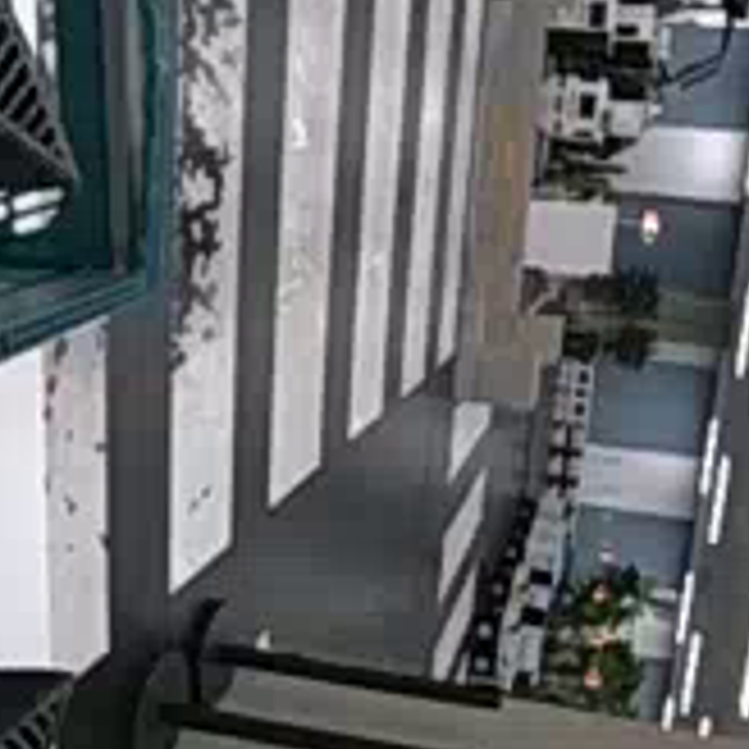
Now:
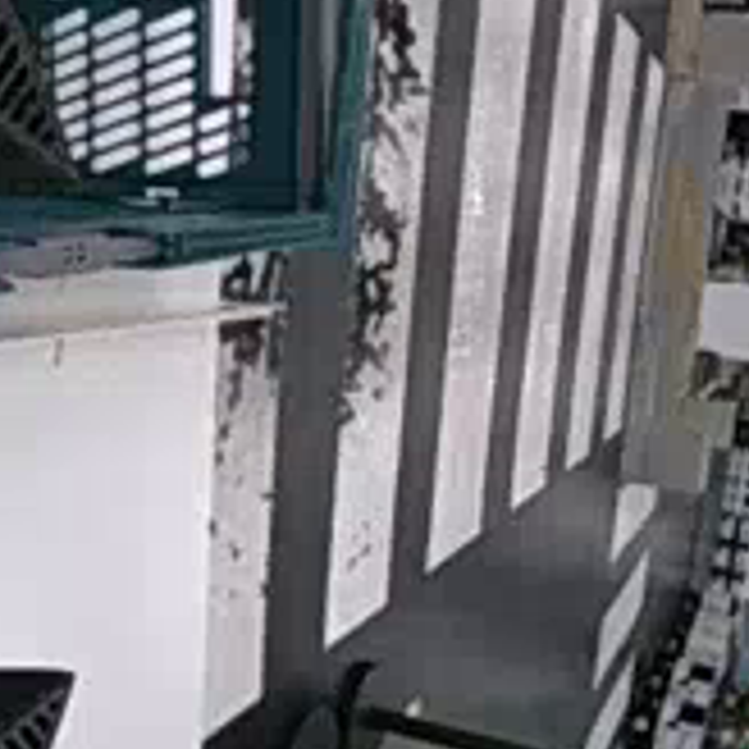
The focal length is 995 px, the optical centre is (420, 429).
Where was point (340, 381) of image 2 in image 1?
[169, 324]
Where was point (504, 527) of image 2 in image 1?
[344, 456]
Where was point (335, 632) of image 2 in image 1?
[181, 576]
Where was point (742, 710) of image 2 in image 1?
[577, 609]
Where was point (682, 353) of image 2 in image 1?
[511, 272]
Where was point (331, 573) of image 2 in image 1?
[172, 518]
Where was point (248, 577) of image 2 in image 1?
[86, 530]
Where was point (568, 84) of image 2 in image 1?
[388, 8]
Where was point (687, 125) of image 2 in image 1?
[507, 46]
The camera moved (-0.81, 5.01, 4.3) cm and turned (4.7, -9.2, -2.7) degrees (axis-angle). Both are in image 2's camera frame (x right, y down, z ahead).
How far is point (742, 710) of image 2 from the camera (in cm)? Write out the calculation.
Same point in image 1: (577, 609)
Lens distortion: small
Corrected for the turn = (577, 609) rotated by (-4.7, 9.2, 2.7) degrees = (740, 715)
Parallax in y = 715 - 710 = 5 px, too small to triangulate
Depth by eye ~ 1023.8 cm
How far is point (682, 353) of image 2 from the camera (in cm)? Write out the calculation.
Same point in image 1: (511, 272)
Lens distortion: small
Corrected for the turn = (511, 272) rotated by (-4.7, 9.2, 2.7) degrees = (680, 360)
Parallax in y = 360 - 353 = 7 px, too small to triangulate
Depth by eye ~ 741.7 cm
